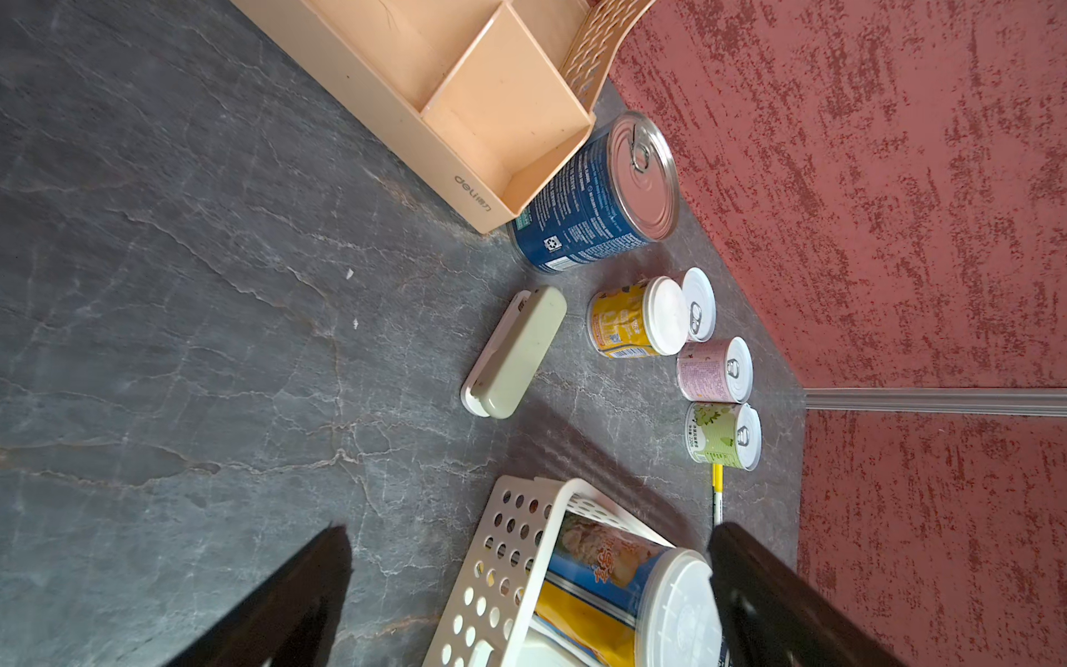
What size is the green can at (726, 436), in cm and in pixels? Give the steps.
True size ≈ 9.3 cm
Endpoints: (685, 436), (761, 436)
Size in pixels = 761 − 685 = 76 px
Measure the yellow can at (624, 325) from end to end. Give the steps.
True size ≈ 9.2 cm
Endpoints: (589, 334), (686, 310)
Size in pixels = √((686 − 589)² + (334 − 310)²) = 100 px
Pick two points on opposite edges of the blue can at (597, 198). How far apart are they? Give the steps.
True size ≈ 7.7 cm
Endpoints: (564, 166), (644, 244)
Size in pixels = √((644 − 564)² + (244 − 166)²) = 112 px
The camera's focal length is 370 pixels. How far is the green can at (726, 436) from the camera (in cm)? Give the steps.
Distance from the camera = focal length × true size ÷ size in pixels = 370 × 9.3 ÷ 76 = 45.3 cm
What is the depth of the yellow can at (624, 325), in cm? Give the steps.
Distance from the camera = focal length × true size ÷ size in pixels = 370 × 9.2 ÷ 100 = 34.0 cm
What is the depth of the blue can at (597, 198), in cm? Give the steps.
Distance from the camera = focal length × true size ÷ size in pixels = 370 × 7.7 ÷ 112 = 25.4 cm
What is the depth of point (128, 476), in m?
0.165
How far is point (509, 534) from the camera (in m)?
0.240
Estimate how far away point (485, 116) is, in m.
0.278
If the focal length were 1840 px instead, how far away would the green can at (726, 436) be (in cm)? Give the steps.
Distance from the camera = focal length × true size ÷ size in pixels = 1840 × 9.3 ÷ 76 = 225.2 cm
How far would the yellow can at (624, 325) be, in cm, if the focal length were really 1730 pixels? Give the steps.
Distance from the camera = focal length × true size ÷ size in pixels = 1730 × 9.2 ÷ 100 = 159.2 cm
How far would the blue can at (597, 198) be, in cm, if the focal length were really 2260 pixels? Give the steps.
Distance from the camera = focal length × true size ÷ size in pixels = 2260 × 7.7 ÷ 112 = 155.4 cm
